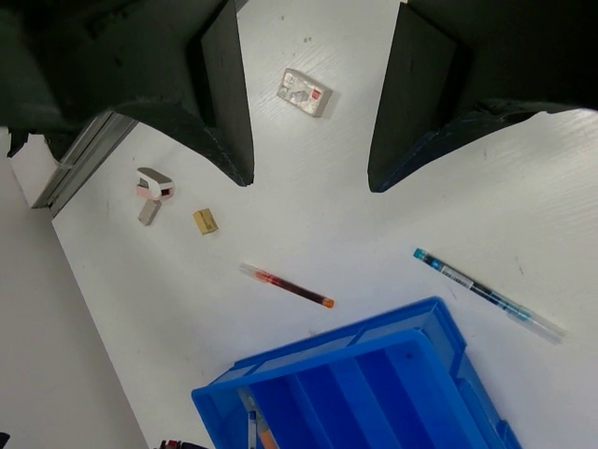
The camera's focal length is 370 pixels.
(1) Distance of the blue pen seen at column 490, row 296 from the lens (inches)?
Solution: approx. 13.0 inches
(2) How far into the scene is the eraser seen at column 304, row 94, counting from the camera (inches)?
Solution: approx. 15.1 inches
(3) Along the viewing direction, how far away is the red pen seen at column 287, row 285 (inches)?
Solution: approx. 18.1 inches
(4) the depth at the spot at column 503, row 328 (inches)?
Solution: approx. 13.2 inches
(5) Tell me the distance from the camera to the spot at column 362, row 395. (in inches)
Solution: approx. 17.1 inches
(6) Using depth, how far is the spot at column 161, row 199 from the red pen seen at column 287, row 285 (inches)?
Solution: approx. 10.0 inches
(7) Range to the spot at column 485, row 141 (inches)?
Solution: approx. 12.3 inches
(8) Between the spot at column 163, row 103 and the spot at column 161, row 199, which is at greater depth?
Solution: the spot at column 161, row 199
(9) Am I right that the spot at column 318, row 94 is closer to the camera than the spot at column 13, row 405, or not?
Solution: yes
